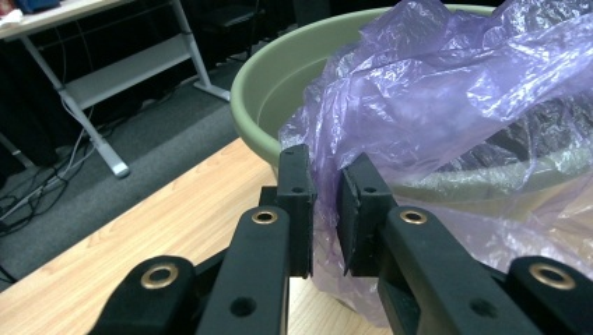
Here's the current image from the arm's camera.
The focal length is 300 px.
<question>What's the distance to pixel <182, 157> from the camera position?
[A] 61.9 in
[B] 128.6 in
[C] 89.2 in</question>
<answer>[A]</answer>
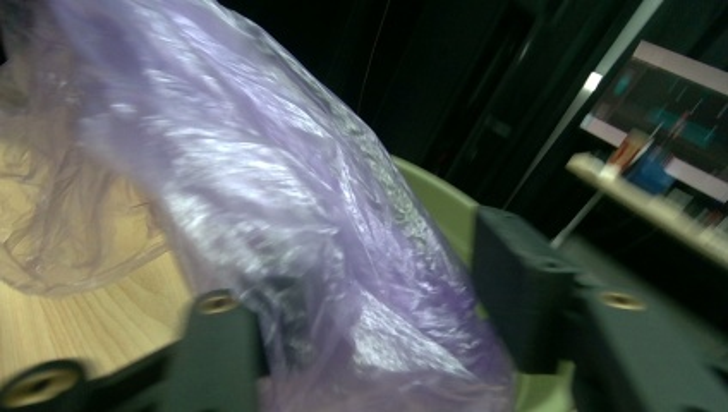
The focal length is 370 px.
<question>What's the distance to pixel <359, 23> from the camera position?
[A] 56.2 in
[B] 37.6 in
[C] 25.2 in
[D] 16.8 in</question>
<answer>[A]</answer>
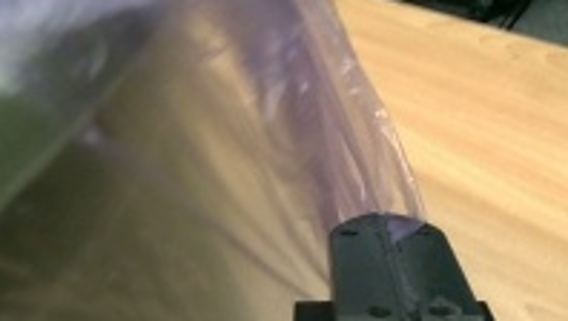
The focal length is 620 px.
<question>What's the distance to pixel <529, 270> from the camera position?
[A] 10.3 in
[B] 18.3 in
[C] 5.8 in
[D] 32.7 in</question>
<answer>[A]</answer>
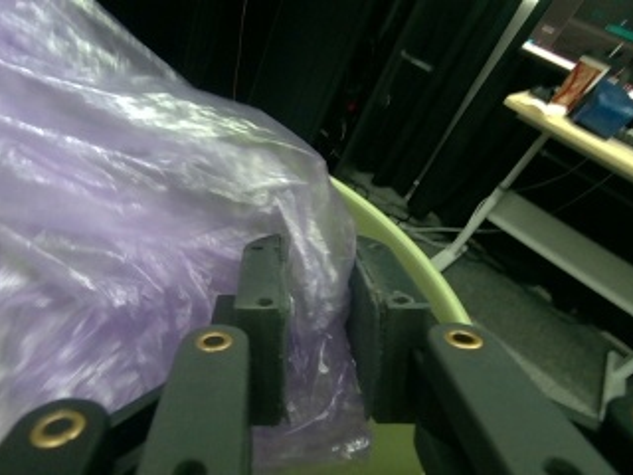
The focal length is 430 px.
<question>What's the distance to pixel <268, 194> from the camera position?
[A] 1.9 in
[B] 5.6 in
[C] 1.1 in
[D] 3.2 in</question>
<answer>[B]</answer>
